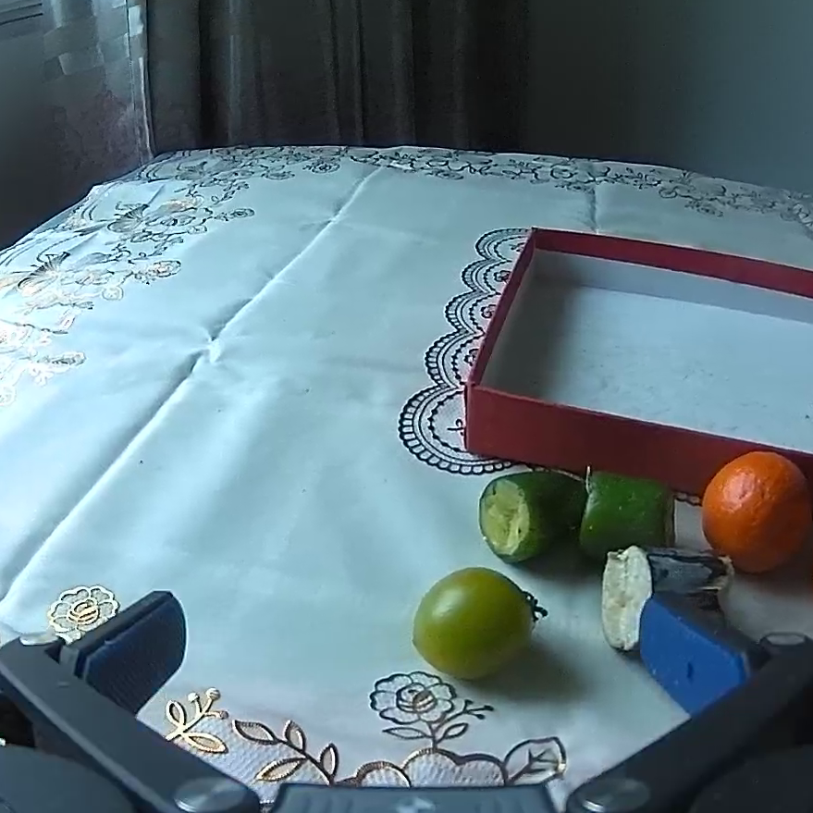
### To pick up the green tomato at x=471, y=622, how wide is it across, in millimetres? Leave out the unit.
35

### Give the depth of the green tomato at x=471, y=622 relative to the camera. Report lengths in millimetres. Leave out the unit.
193

